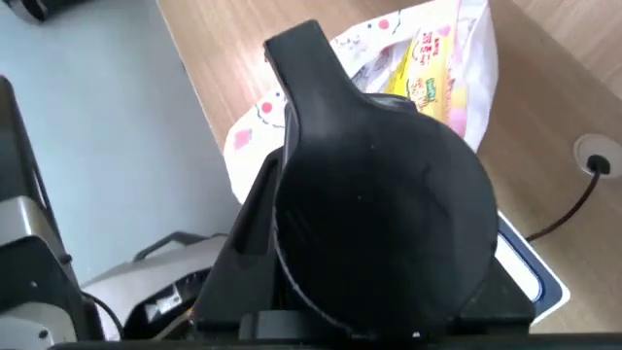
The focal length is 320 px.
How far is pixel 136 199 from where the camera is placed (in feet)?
3.730

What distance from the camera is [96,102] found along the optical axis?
51.16 inches

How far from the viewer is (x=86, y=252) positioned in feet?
3.474

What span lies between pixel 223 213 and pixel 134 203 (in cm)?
32.1

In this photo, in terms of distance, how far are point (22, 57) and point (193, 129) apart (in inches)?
34.74

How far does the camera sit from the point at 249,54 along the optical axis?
1.539 ft

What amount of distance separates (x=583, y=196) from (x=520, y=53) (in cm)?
21.4

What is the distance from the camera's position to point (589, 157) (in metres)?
0.378

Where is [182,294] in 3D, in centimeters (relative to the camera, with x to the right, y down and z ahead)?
(-36.4, 33.9, 90.5)

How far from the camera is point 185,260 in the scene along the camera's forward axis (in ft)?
3.089

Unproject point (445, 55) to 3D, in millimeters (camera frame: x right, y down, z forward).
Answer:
(94, -83, 219)

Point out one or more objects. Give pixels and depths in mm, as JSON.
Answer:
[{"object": "white scanner", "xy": [534, 274], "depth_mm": 266}]

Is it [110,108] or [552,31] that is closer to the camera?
[552,31]

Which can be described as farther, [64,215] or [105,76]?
[105,76]

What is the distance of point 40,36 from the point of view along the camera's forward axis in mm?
1439

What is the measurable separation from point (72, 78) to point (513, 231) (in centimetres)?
166.8

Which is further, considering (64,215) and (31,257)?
(64,215)

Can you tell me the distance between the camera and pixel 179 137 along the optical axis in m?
1.240
